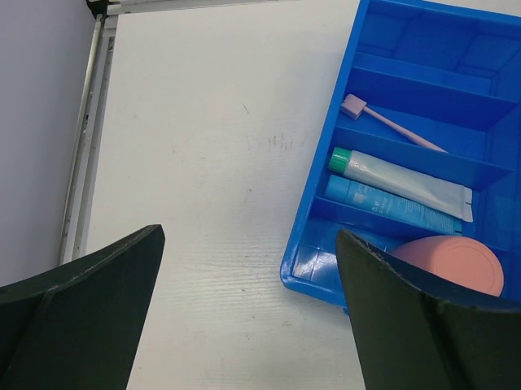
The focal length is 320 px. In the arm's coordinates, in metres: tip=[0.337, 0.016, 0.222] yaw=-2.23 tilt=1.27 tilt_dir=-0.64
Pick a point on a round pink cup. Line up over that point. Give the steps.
Round pink cup: pixel (458, 259)
Where the gripper would land: (265, 287)
Error right in the image ≈ 0.148 m
Error up in the image ≈ 0.008 m
Image right, in the arm's axes = (cos(yaw), sin(yaw)) = (cos(-2.23), sin(-2.23)) = (-0.612, -0.790)
Image up, in the arm's axes = (-sin(yaw), cos(yaw)) = (0.790, -0.612)
Move = error right * image right + error up * image up = 0.148 * (-0.612, -0.790) + 0.008 * (0.790, -0.612) = (-0.084, -0.122) m
Goal = tip + move = (0.337, 0.016) + (-0.084, -0.122) = (0.253, -0.106) m
Distance to move = sqrt((-0.084)^2 + (-0.122)^2) = 0.148 m
Lined up before the move (within 0.02 m)? 0.148 >= 0.02, so no
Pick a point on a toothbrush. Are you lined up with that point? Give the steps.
Toothbrush: pixel (353, 106)
Where the gripper would land: (265, 287)
Error right in the image ≈ 0.107 m
Error up in the image ≈ 0.212 m
Image right, in the arm's axes = (cos(yaw), sin(yaw)) = (cos(-2.23), sin(-2.23)) = (-0.612, -0.790)
Image up, in the arm's axes = (-sin(yaw), cos(yaw)) = (0.790, -0.612)
Move = error right * image right + error up * image up = 0.107 * (-0.612, -0.790) + 0.212 * (0.790, -0.612) = (0.102, -0.214) m
Goal = tip + move = (0.337, 0.016) + (0.102, -0.214) = (0.439, -0.198) m
Distance to move = sqrt(0.102^2 + (-0.214)^2) = 0.237 m
Lined up (within 0.02 m)? 0.237 >= 0.02, so no
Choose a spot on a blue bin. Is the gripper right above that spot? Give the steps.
Blue bin: pixel (436, 67)
Where the gripper would land: (265, 287)
Error right in the image ≈ 0.221 m
Error up in the image ≈ 0.276 m
Image right, in the arm's axes = (cos(yaw), sin(yaw)) = (cos(-2.23), sin(-2.23)) = (-0.612, -0.790)
Image up, in the arm's axes = (-sin(yaw), cos(yaw)) = (0.790, -0.612)
Move = error right * image right + error up * image up = 0.221 * (-0.612, -0.790) + 0.276 * (0.790, -0.612) = (0.083, -0.344) m
Goal = tip + move = (0.337, 0.016) + (0.083, -0.344) = (0.420, -0.328) m
Distance to move = sqrt(0.083^2 + (-0.344)^2) = 0.354 m
Lined up (within 0.02 m)? 0.354 >= 0.02, so no
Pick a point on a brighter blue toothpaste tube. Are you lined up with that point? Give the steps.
Brighter blue toothpaste tube: pixel (346, 191)
Where the gripper would land: (265, 287)
Error right in the image ≈ 0.086 m
Error up in the image ≈ 0.095 m
Image right, in the arm's axes = (cos(yaw), sin(yaw)) = (cos(-2.23), sin(-2.23)) = (-0.612, -0.790)
Image up, in the arm's axes = (-sin(yaw), cos(yaw)) = (0.790, -0.612)
Move = error right * image right + error up * image up = 0.086 * (-0.612, -0.790) + 0.095 * (0.790, -0.612) = (0.022, -0.126) m
Goal = tip + move = (0.337, 0.016) + (0.022, -0.126) = (0.359, -0.110) m
Distance to move = sqrt(0.022^2 + (-0.126)^2) = 0.128 m
Lined up (within 0.02 m)? 0.128 >= 0.02, so no
